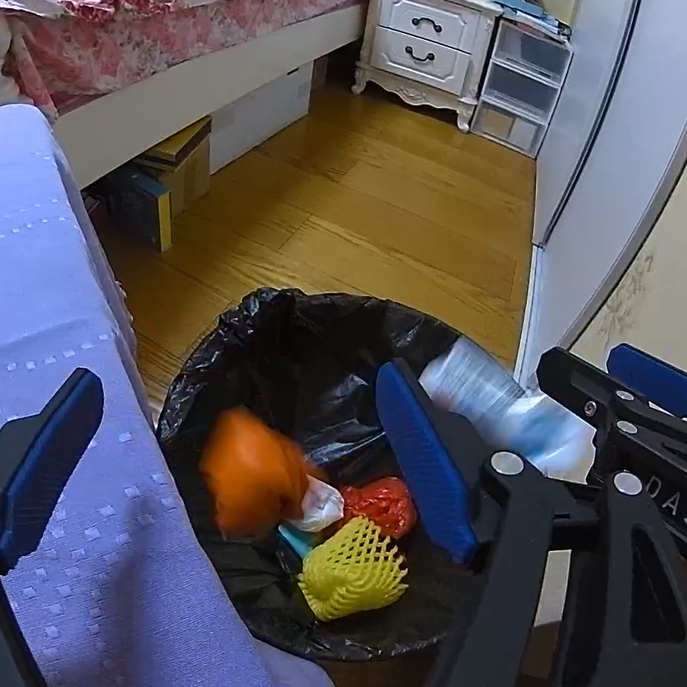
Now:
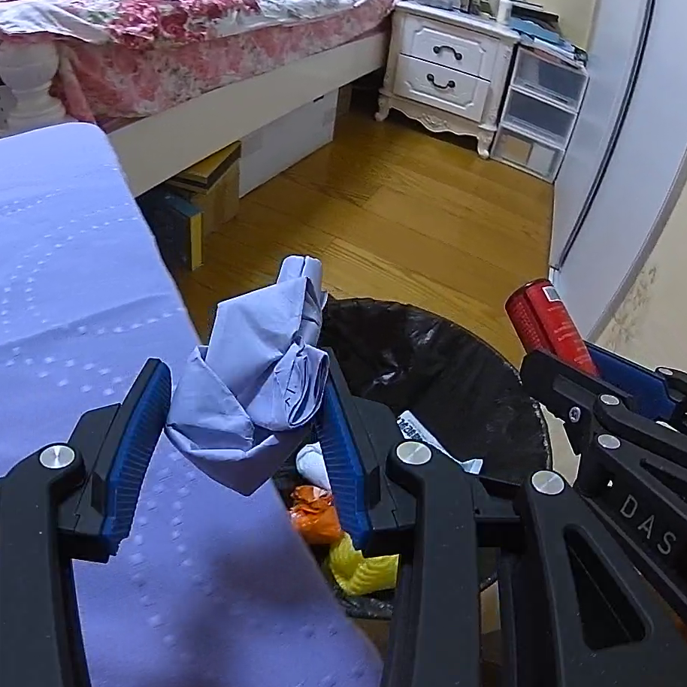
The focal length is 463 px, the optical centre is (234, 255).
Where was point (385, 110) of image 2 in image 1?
[362, 83]
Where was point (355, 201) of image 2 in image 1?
[331, 177]
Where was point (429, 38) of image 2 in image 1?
[408, 10]
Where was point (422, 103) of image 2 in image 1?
[399, 76]
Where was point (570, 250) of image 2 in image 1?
[554, 228]
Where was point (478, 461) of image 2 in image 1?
hidden
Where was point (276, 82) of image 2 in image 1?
[248, 54]
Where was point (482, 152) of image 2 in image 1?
[462, 125]
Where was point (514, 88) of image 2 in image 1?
[495, 61]
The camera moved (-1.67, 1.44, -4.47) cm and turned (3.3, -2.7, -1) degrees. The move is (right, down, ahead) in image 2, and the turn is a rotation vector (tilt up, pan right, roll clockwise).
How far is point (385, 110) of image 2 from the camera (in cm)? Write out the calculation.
Match in image 1: (362, 83)
Lens distortion: too large to triangulate
Depth by eye ~ 188.7 cm
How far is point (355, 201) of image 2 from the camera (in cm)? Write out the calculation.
Match in image 1: (331, 177)
Lens distortion: small
Without the rotation = (331, 177) rotated by (-3.3, 2.7, 1) degrees = (354, 205)
Disparity in y = 205 - 201 = 4 px, too small to triangulate
Depth by eye ~ 139.6 cm
